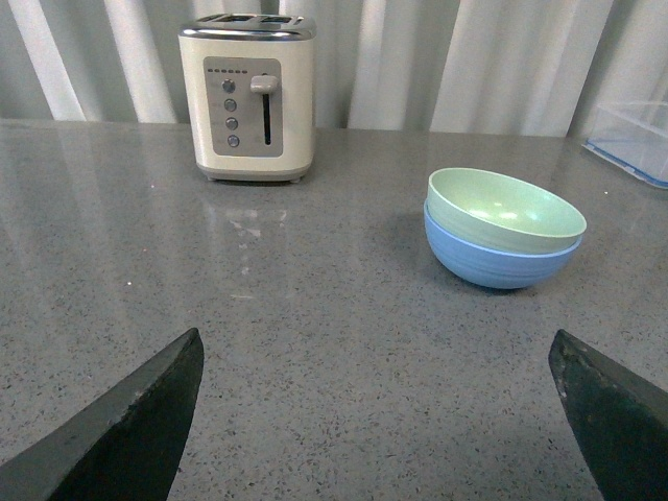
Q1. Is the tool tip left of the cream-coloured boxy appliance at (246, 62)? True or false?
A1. False

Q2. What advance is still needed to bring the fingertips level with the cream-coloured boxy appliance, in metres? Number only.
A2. 0.419

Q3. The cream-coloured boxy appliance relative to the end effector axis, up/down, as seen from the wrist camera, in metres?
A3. 0.027 up

